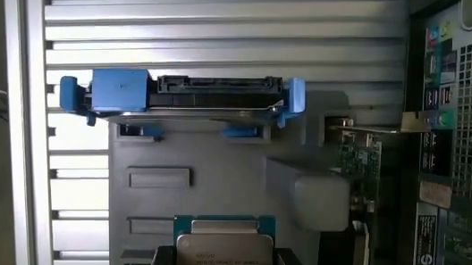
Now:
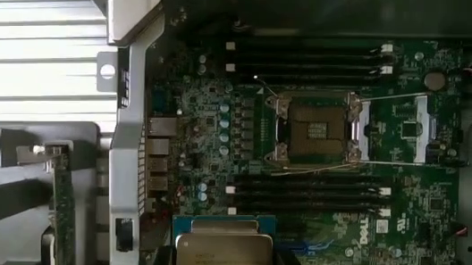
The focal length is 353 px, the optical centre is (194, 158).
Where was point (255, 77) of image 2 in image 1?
out of view
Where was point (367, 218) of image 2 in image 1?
out of view
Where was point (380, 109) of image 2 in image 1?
out of view
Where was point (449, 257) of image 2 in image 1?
out of view
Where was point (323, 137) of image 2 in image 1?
out of view
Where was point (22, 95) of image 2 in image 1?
[260, 59]
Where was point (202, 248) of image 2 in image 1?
moved
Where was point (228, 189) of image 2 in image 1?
out of view
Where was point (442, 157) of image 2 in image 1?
out of view
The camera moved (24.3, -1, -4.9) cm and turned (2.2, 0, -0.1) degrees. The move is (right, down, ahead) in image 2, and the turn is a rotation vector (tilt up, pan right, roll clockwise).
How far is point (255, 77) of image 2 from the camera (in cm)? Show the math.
Same point in image 1: out of view, so can't triangulate
Estimated depth ≈ 34.7 cm
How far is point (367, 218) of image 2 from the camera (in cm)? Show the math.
Same point in image 1: out of view, so can't triangulate
Estimated depth ≈ 35.3 cm
